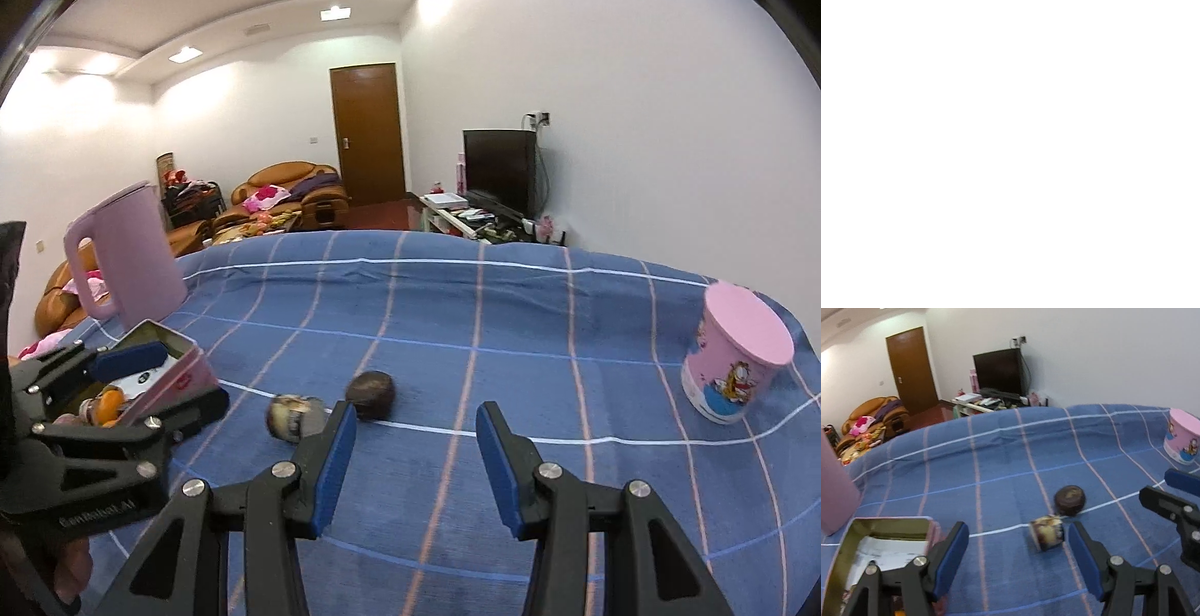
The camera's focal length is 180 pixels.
What's the camera's distance to the surface at <909, 409>? No need to be exact.
362 cm from the camera.

What is the distance between the camera and the mottled cream-and-dark fruit at <1048, 535>? No need to be exact.
Looks like 16 cm.

How much distance separates the camera from the open rectangular pink metal tin at <884, 525>? No need to be exact.
The camera is 18 cm from the open rectangular pink metal tin at <884, 525>.

